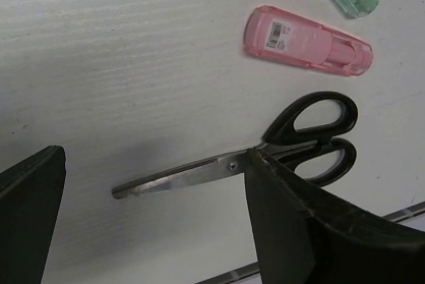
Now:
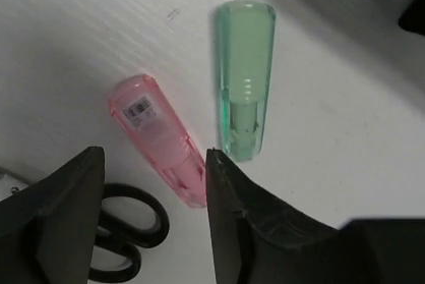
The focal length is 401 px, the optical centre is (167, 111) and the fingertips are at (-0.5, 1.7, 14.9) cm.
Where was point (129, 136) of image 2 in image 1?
[282, 60]
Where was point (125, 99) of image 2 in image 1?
[262, 35]
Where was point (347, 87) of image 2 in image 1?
out of view
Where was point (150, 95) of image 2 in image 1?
[276, 17]
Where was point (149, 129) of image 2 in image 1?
[293, 43]
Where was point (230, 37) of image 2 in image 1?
out of view
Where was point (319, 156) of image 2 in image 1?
out of view
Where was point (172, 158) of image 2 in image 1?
[322, 50]
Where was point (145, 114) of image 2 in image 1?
[283, 34]
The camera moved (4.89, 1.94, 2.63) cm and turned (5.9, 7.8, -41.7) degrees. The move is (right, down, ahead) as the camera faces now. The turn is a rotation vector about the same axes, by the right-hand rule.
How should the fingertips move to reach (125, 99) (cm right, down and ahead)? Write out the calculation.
In image 1: (262, 35)
Lens distortion: small
With the camera's turn undone = (262, 35) rotated by (-5.9, -7.8, 41.7) degrees = (221, 136)
Disparity in x = 221 - 125 = 96 px
Pixels from centre = 221 - 167 = 54 px
Depth = (focal length * move right - pixels from centre * move ahead) / disparity = (401 * 4.89 - 54 * 2.63) / 96 = (1960.89 - 142.02) / 96 = 1818.87 / 96 = 18.9 cm
Right of the camera = (x - centre x) * depth / focal length = (125 - 167) * 18.9 / 401 = -2.0 cm
Down from the camera = (y - centre y) * depth / focal length = (99 - 111) * 18.9 / 401 = -0.6 cm
From the fingertips = (right, down, depth) - fingertips = (-2.0, -0.6, 18.9) - (-0.5, 1.7, 14.9) = (-1.5, -2.3, 4.0) cm
Between the fingers? no
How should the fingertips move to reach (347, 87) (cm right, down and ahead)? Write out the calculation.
In image 1: out of view, so can't triangulate
Depth: about 22.2 cm
Right of the camera: about 10.1 cm
Down from the camera: about -1.4 cm
From the fingertips = (right, down, depth) - fingertips = (10.1, -1.4, 22.2) - (-0.5, 1.7, 14.9) = (10.6, -3.1, 7.3) cm
Between the fingers? no
